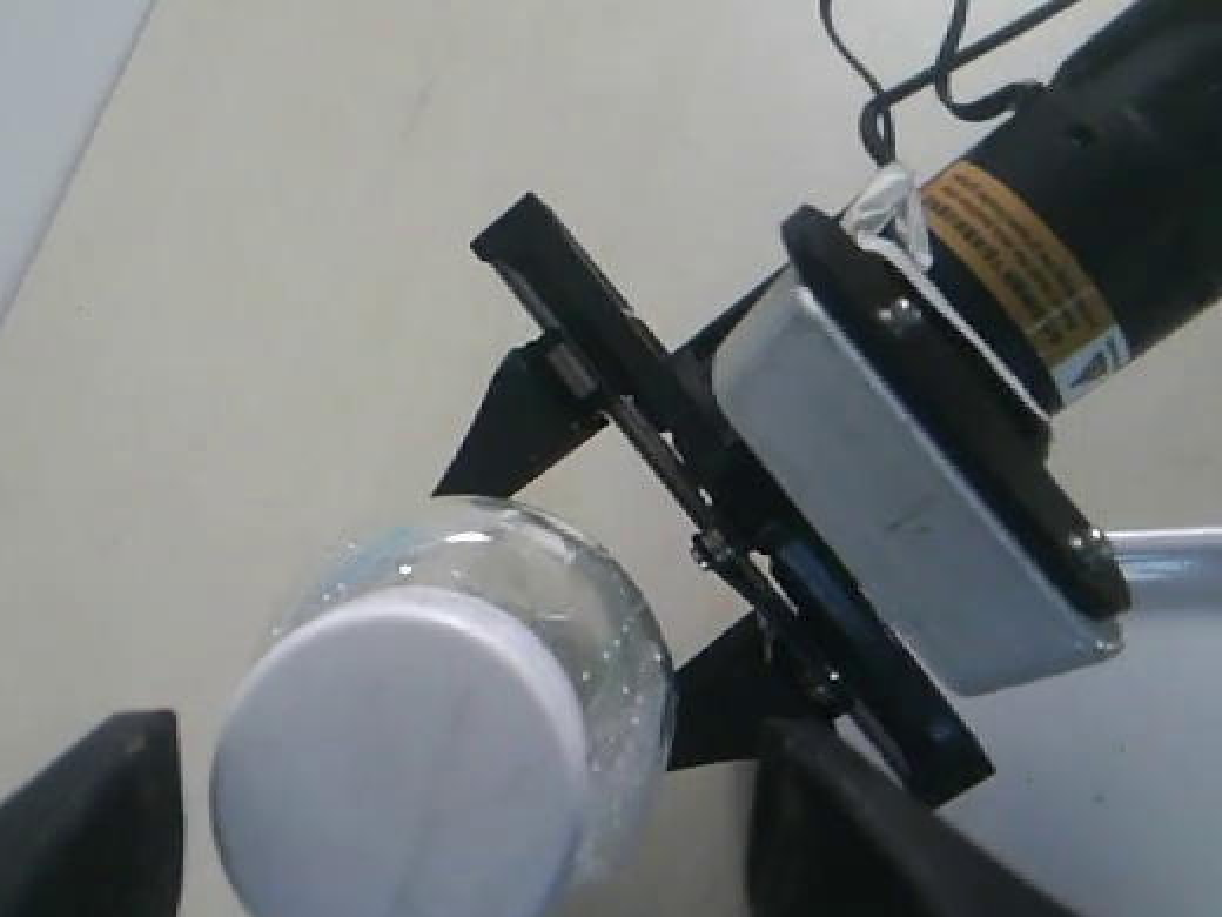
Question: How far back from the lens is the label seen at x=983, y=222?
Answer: I'd say 8.9 inches.

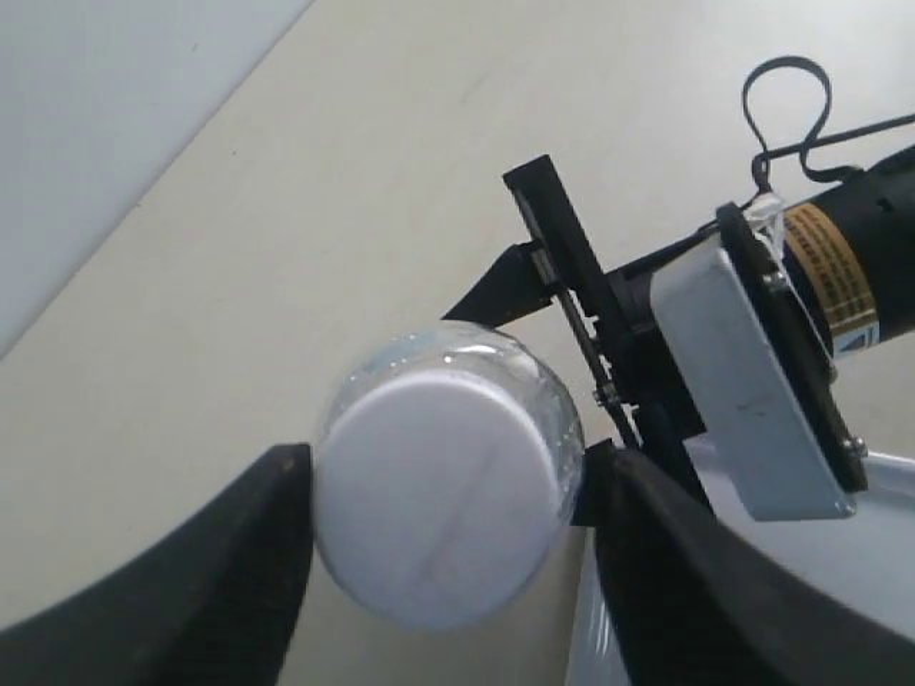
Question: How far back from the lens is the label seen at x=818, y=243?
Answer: I'd say 8.9 inches.

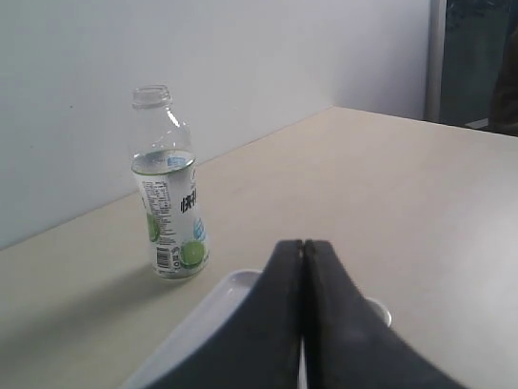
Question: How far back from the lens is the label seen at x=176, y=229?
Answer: I'd say 20.9 inches.

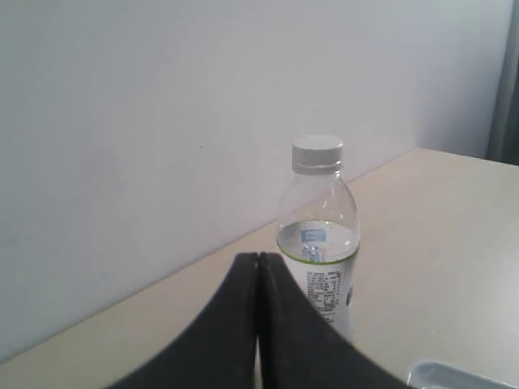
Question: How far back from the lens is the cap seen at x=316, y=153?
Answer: I'd say 11.7 inches.

